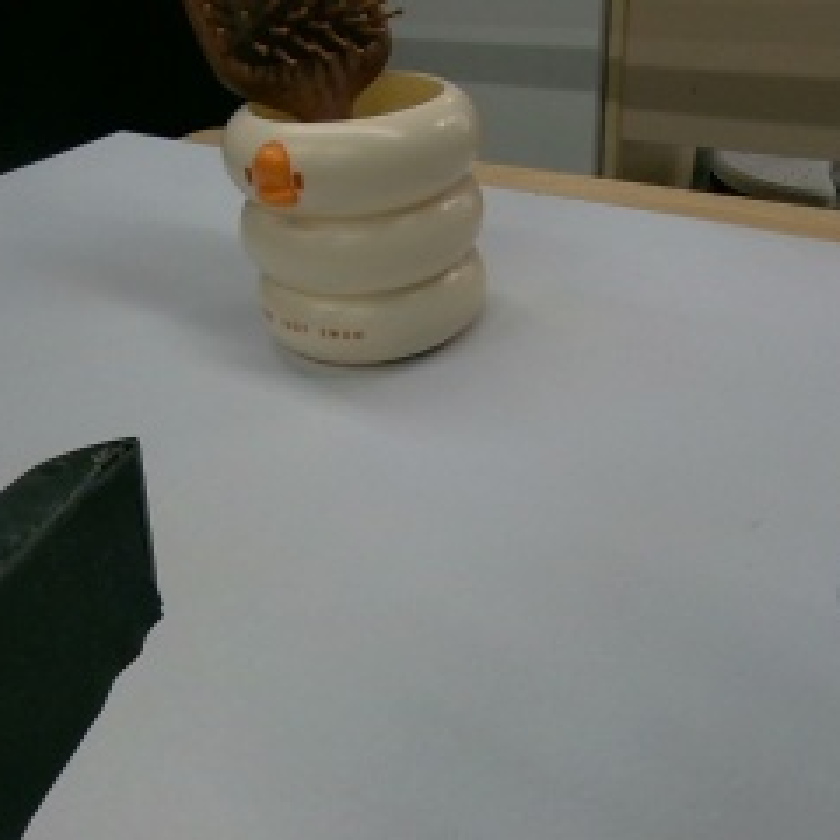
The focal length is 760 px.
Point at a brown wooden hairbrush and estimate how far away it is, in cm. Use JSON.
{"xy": [299, 50], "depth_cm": 29.1}
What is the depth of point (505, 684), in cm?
19.5
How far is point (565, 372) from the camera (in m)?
0.31
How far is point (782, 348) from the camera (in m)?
0.31
